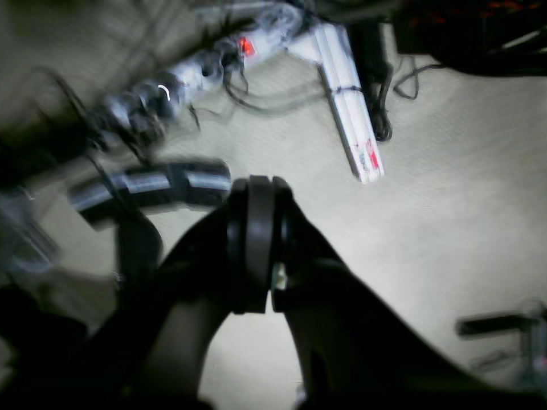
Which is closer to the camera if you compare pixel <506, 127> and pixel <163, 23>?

pixel <163, 23>

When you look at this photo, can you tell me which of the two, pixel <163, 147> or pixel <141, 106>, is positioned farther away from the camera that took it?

pixel <163, 147>

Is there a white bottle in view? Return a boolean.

False

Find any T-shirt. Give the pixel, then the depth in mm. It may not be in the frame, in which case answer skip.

skip

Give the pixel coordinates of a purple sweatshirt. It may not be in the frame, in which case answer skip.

skip

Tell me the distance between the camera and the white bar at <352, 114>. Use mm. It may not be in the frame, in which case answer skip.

677

